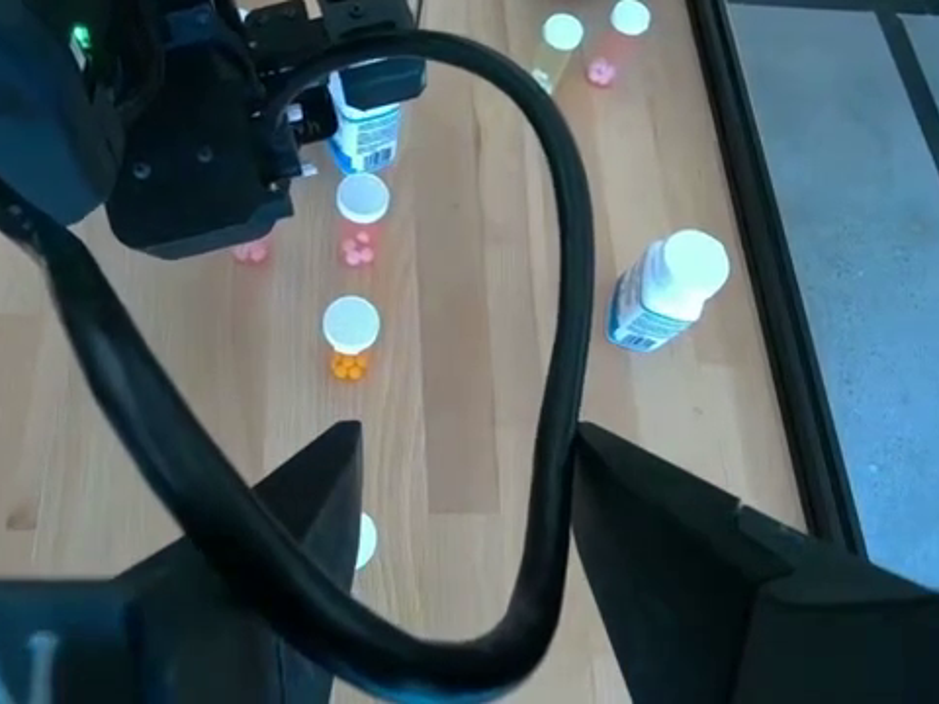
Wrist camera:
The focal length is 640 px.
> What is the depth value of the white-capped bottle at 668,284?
14 inches from the camera.
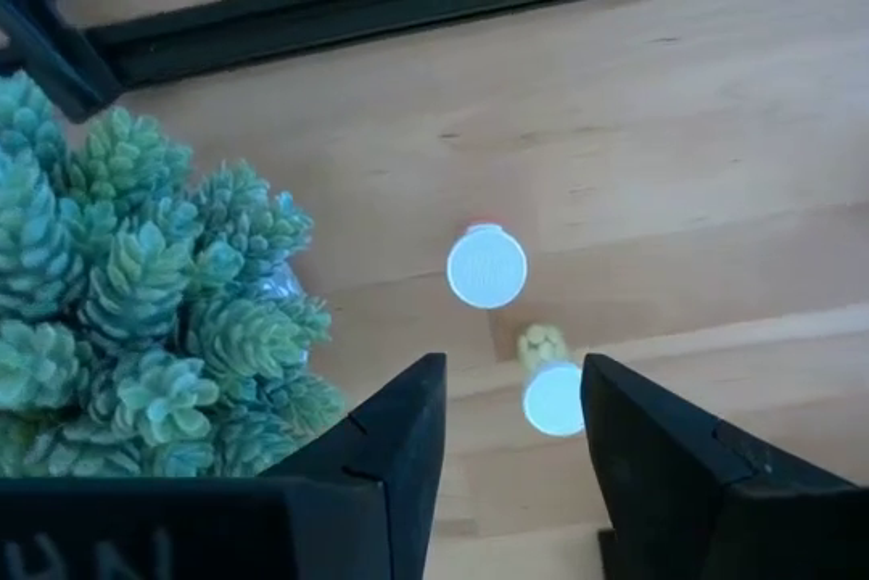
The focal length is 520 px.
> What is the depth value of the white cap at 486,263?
7 inches from the camera.
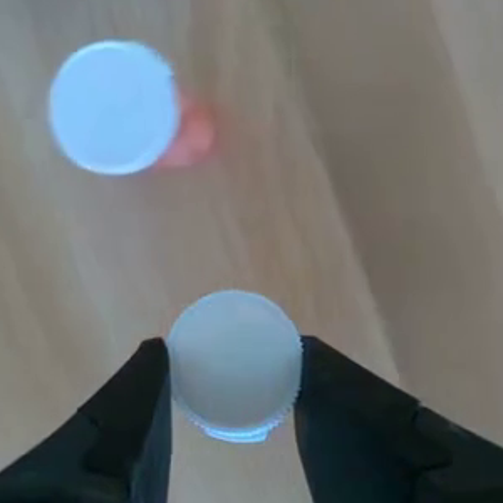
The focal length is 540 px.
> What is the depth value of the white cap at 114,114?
4 inches from the camera.
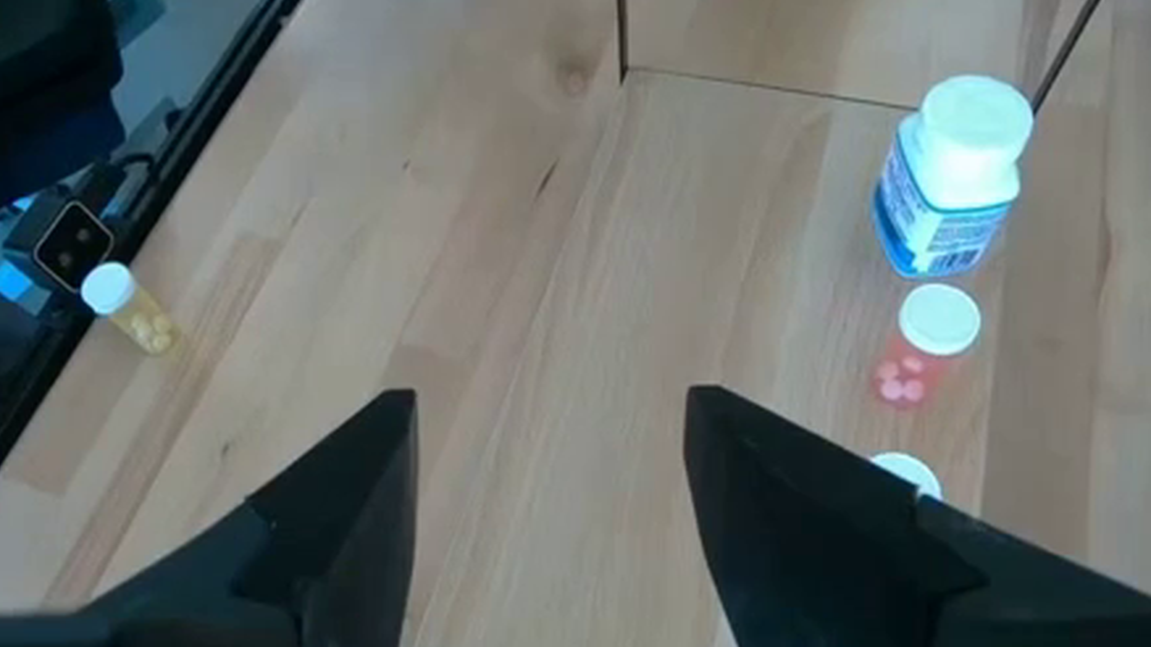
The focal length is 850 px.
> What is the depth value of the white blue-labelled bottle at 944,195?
13 inches from the camera.
